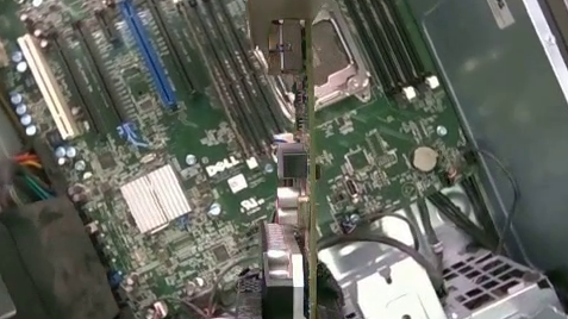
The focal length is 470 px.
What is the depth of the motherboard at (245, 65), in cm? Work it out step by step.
Physical size ≈ 30.9 cm
Endpoints: (47, 148), (403, 1)
Size in pixels = √((403 − 47)² + (148 − 1)²) = 385 px
Depth = focal length × physical size / size in pixels = 470 × 30.9 / 385 = 37.7 cm
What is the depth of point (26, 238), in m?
0.273
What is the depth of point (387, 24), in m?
0.376
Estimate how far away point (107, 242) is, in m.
0.377
